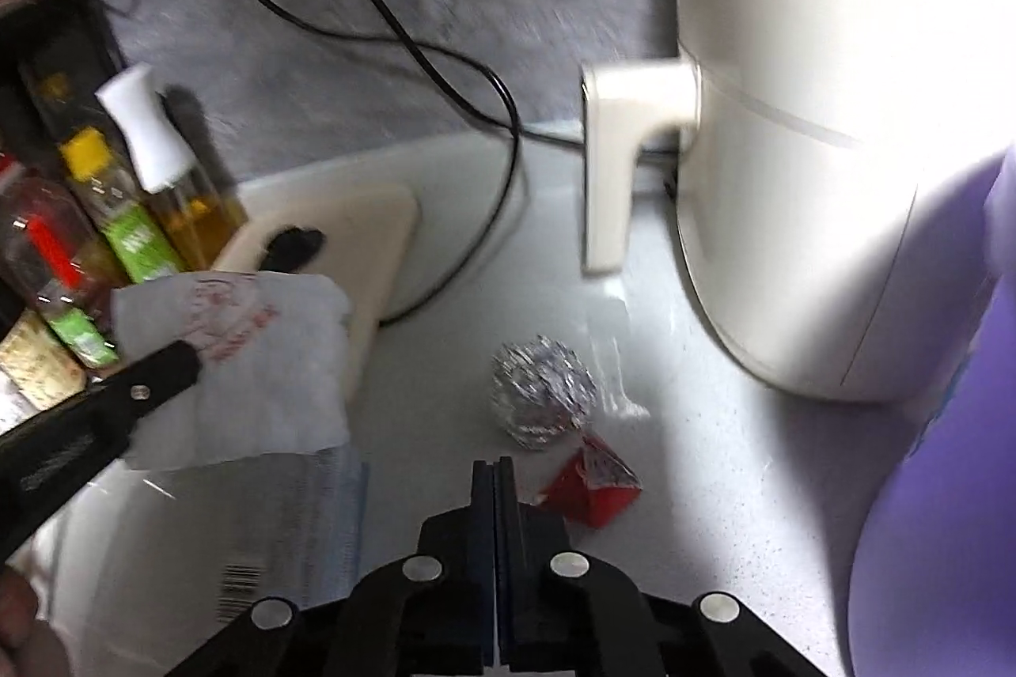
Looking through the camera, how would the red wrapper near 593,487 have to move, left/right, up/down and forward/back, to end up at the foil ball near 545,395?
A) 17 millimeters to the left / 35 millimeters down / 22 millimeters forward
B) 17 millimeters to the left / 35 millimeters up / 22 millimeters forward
B
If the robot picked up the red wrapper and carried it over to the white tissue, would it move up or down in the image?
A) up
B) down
A
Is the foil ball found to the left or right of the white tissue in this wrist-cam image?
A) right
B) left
A
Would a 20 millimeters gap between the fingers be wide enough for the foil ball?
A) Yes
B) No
B
